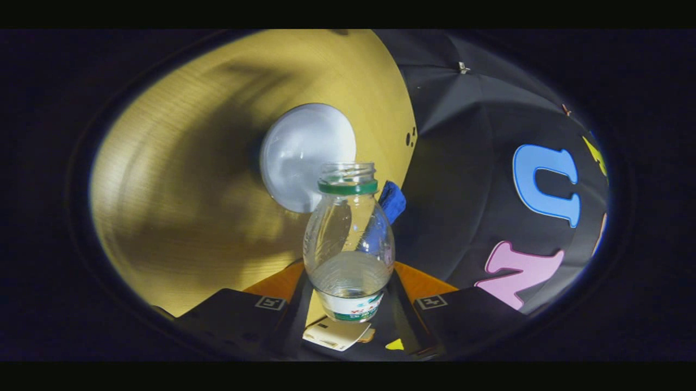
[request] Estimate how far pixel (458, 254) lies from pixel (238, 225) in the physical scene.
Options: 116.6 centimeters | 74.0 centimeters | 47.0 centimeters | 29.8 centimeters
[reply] 47.0 centimeters
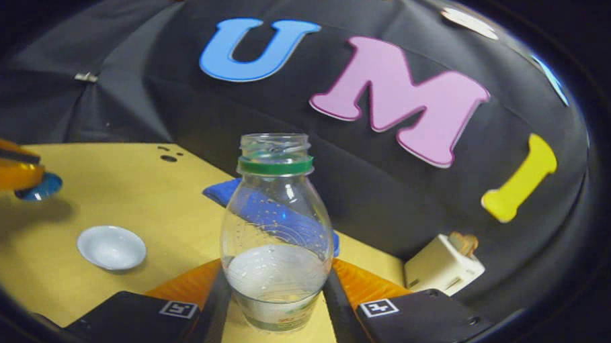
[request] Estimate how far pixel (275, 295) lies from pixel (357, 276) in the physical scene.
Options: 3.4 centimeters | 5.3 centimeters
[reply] 5.3 centimeters
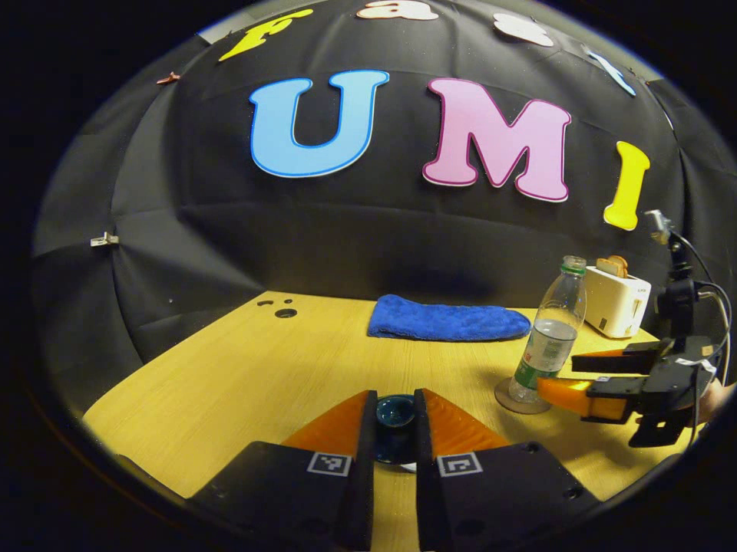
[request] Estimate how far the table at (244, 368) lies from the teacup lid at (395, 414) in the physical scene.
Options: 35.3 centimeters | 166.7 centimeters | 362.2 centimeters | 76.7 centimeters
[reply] 35.3 centimeters
